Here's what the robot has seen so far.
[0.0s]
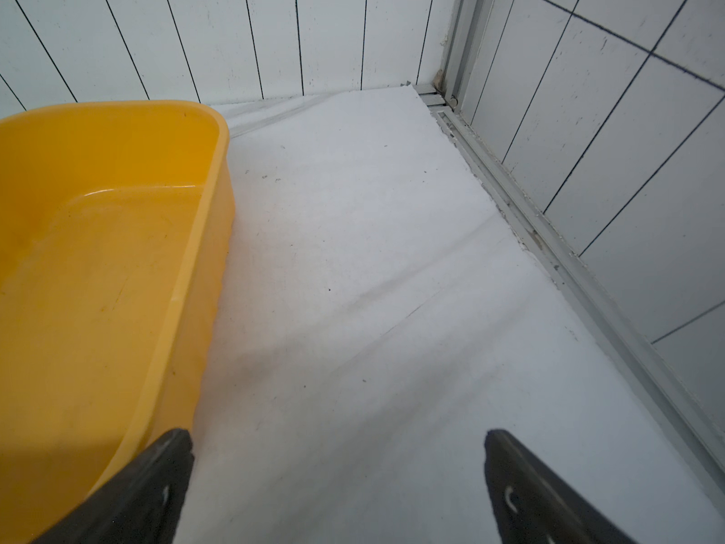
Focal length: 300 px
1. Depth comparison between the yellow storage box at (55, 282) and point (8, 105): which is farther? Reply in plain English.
Of the two, the yellow storage box at (55, 282) and point (8, 105), the farther is point (8, 105).
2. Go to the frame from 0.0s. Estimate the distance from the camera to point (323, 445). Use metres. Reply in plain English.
The range from the camera to point (323, 445) is 0.147 m.
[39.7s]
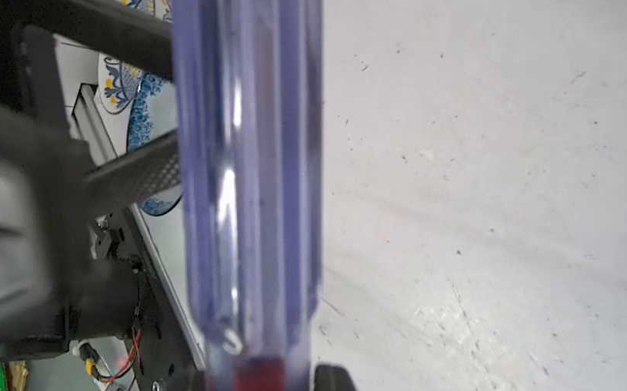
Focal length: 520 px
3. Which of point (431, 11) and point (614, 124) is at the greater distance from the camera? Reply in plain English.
Of point (431, 11) and point (614, 124), the one sitting further away is point (431, 11).
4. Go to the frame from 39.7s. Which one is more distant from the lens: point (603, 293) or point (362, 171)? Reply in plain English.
Depth comparison of point (603, 293) and point (362, 171): the farther is point (362, 171).
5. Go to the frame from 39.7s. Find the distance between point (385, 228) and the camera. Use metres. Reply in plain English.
In camera coordinates, point (385, 228) has a depth of 0.296 m.
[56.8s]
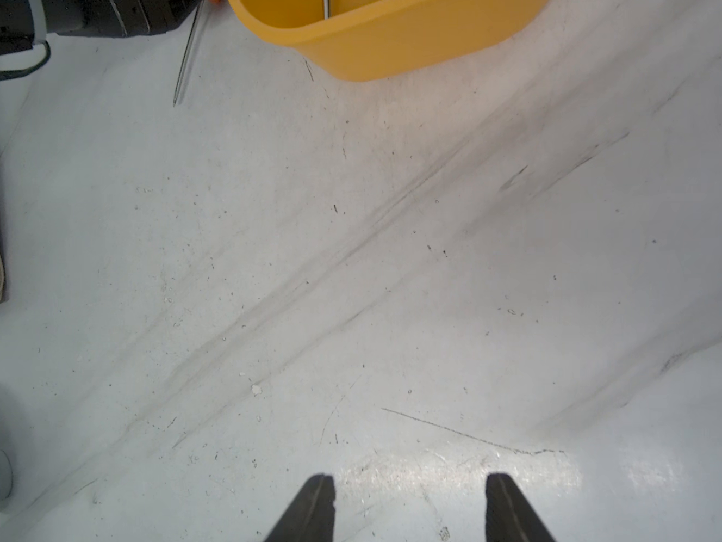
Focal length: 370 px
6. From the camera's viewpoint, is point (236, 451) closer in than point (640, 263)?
no
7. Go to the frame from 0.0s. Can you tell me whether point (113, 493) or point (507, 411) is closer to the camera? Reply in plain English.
Of point (507, 411) and point (113, 493), the one nearer the lens is point (113, 493).
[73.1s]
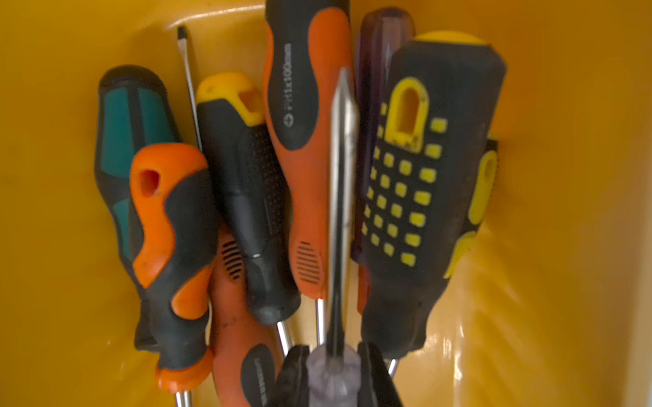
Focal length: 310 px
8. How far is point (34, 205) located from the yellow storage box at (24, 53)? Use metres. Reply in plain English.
The distance from point (34, 205) to the yellow storage box at (24, 53) is 0.043 m.
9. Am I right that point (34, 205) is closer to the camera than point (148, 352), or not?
yes
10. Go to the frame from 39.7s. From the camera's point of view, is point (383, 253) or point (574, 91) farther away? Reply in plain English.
Ranking point (574, 91) and point (383, 253) by depth, the farther comes out as point (383, 253).
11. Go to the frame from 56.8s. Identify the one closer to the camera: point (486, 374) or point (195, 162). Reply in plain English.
Between point (486, 374) and point (195, 162), the one closer to the camera is point (486, 374).
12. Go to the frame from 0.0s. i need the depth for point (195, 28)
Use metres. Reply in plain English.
The distance from the camera to point (195, 28) comes out to 0.308 m.
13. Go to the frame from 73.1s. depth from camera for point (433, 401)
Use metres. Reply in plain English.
The estimated depth of point (433, 401) from the camera is 0.170 m.
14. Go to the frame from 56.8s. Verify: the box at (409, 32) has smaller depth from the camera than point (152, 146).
yes
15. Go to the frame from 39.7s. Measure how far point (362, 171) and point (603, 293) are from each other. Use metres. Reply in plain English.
The segment joining point (362, 171) and point (603, 293) has a length of 0.131 m.
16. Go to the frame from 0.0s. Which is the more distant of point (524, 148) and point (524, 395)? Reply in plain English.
Checking point (524, 148) against point (524, 395), the farther from the camera turns out to be point (524, 148).
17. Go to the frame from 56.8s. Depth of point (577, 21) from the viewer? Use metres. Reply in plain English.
The range from the camera to point (577, 21) is 0.167 m.
